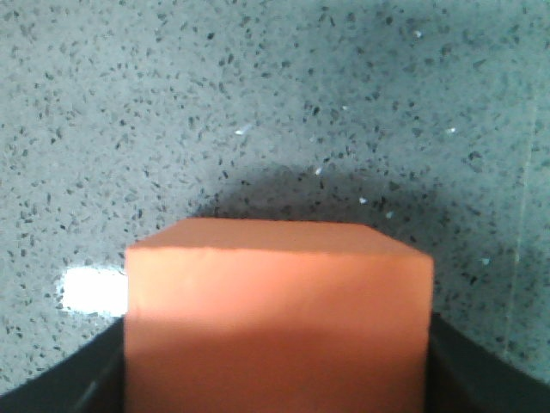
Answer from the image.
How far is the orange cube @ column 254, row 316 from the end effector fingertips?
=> Around 1.6 in.
